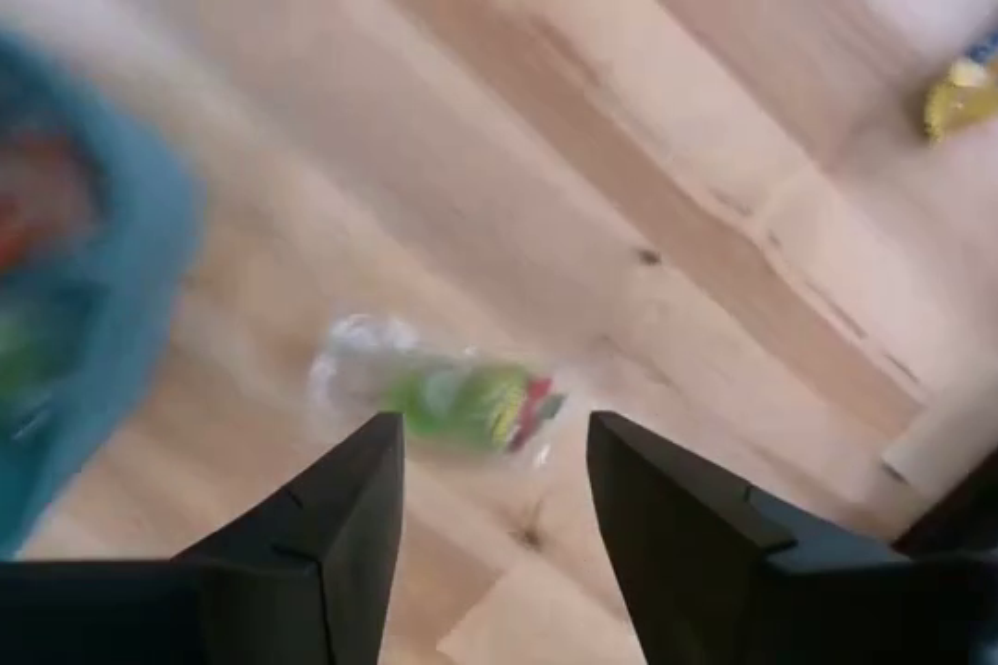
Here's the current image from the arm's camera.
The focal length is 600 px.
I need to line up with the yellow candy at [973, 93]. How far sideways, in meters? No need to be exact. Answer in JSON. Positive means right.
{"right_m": 0.13}
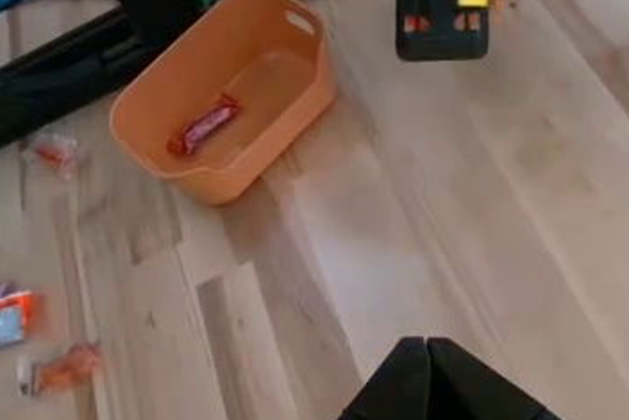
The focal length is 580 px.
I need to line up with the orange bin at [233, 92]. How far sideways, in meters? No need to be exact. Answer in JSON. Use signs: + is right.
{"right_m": -0.13}
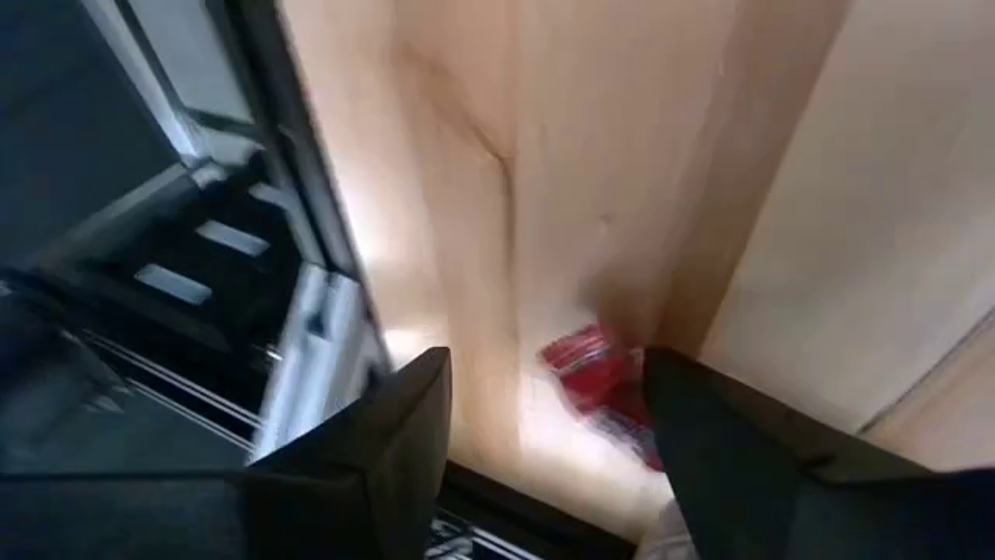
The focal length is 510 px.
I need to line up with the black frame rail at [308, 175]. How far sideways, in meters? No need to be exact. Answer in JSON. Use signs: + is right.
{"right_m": -0.06}
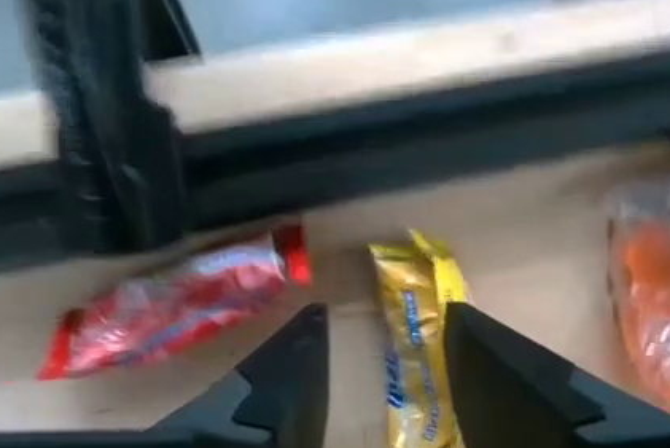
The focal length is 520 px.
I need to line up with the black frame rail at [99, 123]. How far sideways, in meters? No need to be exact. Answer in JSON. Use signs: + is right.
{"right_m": -0.06}
